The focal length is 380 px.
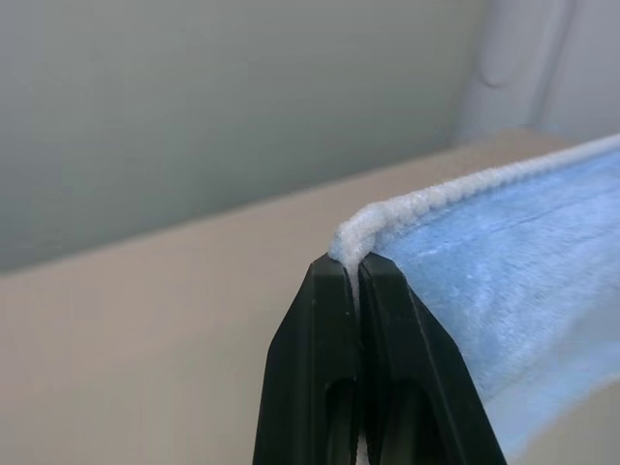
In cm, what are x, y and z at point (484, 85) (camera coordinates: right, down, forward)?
(43.4, -36.8, 93.9)

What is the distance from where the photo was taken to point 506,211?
11.2cm

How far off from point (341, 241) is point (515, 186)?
5.9 centimetres

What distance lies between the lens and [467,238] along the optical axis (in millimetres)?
108

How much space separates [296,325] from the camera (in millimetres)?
70

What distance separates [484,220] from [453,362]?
5.8cm

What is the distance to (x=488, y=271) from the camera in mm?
109

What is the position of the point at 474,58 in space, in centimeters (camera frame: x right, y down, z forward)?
(40.8, -43.7, 94.1)

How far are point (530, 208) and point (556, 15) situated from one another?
37.23 inches

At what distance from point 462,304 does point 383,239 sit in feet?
0.104

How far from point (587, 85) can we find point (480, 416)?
0.999 m

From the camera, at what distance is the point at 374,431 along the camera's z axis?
0.066 m

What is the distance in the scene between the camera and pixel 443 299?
0.348 feet

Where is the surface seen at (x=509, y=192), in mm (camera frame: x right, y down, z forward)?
(58, -12, 111)

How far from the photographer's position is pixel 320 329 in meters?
0.066

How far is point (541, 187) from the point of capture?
4.53 inches

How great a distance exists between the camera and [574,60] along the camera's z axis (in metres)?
0.806

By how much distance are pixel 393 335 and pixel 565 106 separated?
1.000 metres
